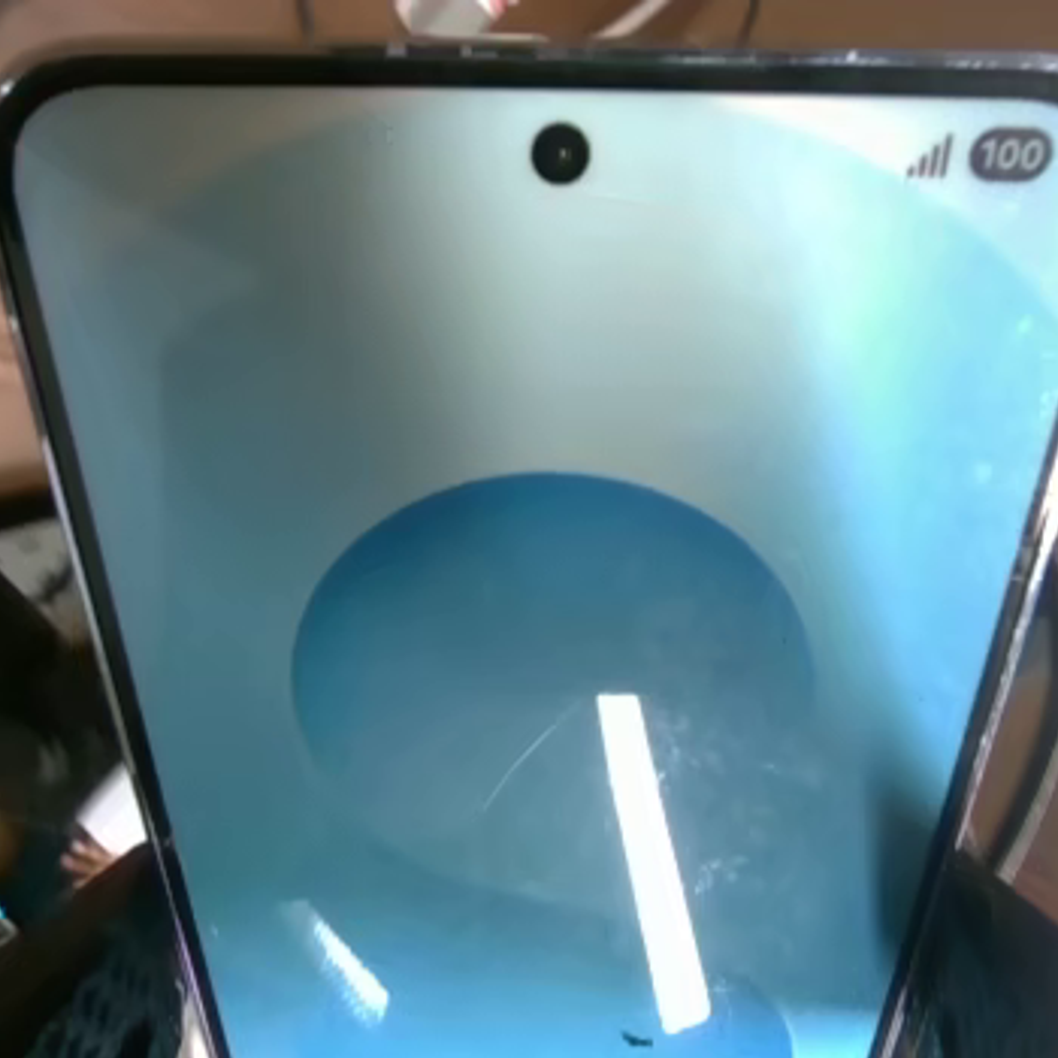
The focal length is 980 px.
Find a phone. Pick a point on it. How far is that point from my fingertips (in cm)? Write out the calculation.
Where the fingertips would meet: at (548, 893), depth ~ 9.5 cm
Phone: at (566, 358), depth ~ 6.6 cm
Ahead = object depth - fingertip depth = 6.6 - 9.5 = -2.9 cm
Right of the fingertips ~ 0.2 cm
Down from the fingertips ~ -4.6 cm
Straight-line distance = sqrt(ahead**2 + right**2 + down**2) = sqrt((-2.9)**2 + 0.2**2 + (-4.6)**2) = 5.4 cm
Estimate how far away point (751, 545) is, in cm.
7.2
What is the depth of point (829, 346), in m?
0.066
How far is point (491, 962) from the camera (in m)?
0.091
